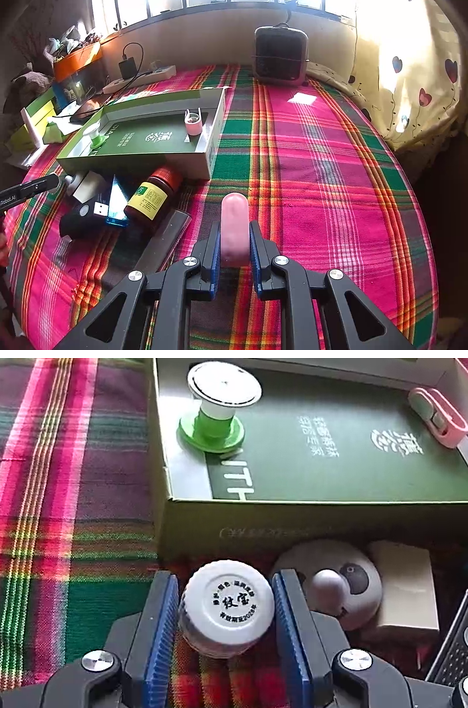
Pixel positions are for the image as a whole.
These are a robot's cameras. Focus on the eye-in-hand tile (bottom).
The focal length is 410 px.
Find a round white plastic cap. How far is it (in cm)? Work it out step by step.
Location: (224, 607)
Opposite edges: (219, 659), (236, 560)
Span in pixels = √((236 - 219)² + (659 - 560)²) = 100 px
Actual span ≈ 2.9 cm
Distance from the camera = focal length × actual span / span in pixels = 410 × 2.9 / 100 = 11.9 cm
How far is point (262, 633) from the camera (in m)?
0.107
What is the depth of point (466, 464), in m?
0.252
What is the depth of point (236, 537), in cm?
15.4
